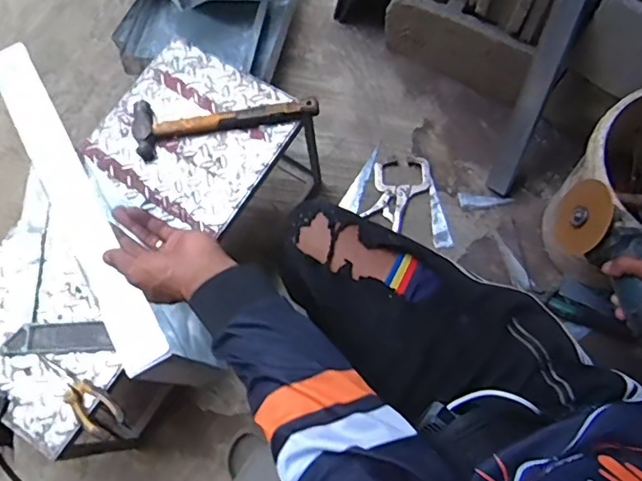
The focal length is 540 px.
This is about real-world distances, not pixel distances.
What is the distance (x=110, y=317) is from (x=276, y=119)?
1.548 feet

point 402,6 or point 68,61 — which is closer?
point 402,6

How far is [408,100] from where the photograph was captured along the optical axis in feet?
4.159

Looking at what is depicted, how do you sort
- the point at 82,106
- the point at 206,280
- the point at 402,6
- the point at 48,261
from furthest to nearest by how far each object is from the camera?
the point at 82,106 → the point at 402,6 → the point at 48,261 → the point at 206,280

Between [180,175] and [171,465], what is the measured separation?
0.559 m

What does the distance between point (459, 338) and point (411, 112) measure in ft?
2.684

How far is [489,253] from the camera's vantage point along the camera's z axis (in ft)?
3.772

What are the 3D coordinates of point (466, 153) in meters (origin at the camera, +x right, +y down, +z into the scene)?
(0.338, -0.202, 1.240)

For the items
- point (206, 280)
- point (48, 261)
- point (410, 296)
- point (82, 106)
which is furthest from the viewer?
point (82, 106)

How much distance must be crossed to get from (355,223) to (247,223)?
621 millimetres

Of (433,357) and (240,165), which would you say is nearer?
(433,357)

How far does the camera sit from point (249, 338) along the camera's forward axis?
0.461 meters

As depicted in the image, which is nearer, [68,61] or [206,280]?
[206,280]

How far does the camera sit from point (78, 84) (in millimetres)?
1330

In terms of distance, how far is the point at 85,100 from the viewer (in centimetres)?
131.5

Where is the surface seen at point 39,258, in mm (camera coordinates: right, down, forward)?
(-447, 28, 864)

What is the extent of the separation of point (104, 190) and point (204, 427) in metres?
0.496

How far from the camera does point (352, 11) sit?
1311mm

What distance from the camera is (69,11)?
1.393 meters

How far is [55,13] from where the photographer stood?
1383mm

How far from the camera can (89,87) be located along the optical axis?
1.328m

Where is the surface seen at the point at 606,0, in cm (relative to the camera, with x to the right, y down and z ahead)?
(48.1, -40.4, 89.1)

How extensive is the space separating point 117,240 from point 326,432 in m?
0.330
